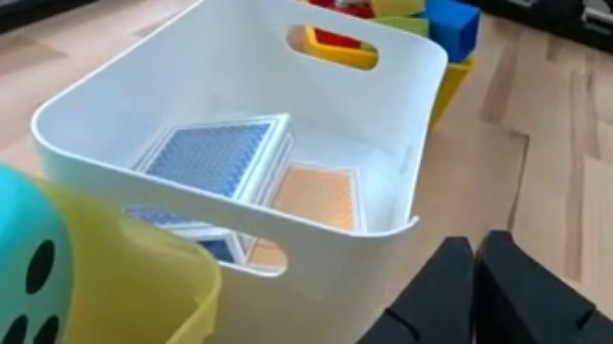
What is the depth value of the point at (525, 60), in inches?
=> The camera is 22.7 inches from the point at (525, 60).
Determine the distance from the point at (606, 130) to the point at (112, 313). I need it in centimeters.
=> Around 41.4 centimeters.
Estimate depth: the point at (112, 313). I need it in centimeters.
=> Approximately 22.4 centimeters.
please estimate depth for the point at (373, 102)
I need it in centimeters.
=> It's 36.5 centimeters away.
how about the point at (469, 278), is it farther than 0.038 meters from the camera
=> Yes.
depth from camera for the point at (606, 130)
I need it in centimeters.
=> 47.4 centimeters or so.
